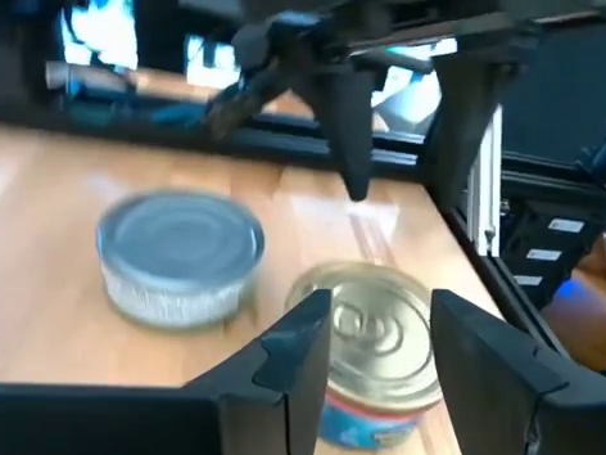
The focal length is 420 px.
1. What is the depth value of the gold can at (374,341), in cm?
The distance from the camera to the gold can at (374,341) is 18.4 cm.
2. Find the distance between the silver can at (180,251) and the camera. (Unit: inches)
The distance between the lens and the silver can at (180,251) is 8.4 in.
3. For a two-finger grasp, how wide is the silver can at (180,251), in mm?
Side to side, the width of the silver can at (180,251) is about 77 mm.
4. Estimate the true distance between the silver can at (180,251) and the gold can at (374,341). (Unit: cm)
Straight-line distance, the silver can at (180,251) to the gold can at (374,341): 10.8 cm.
